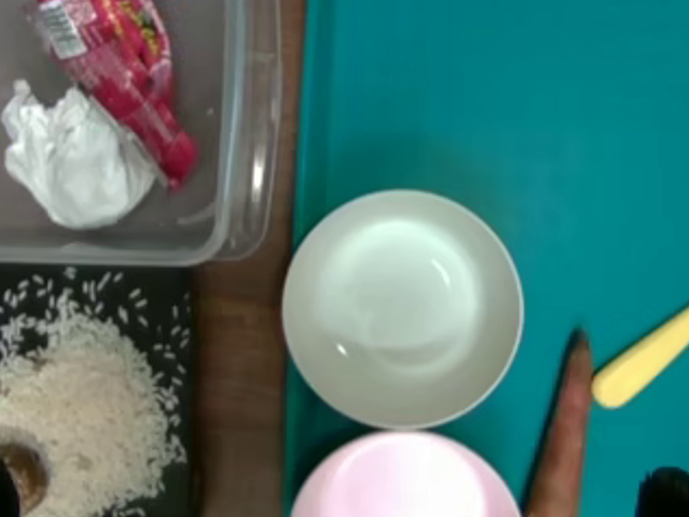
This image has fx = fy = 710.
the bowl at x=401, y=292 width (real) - 12.4 centimetres.
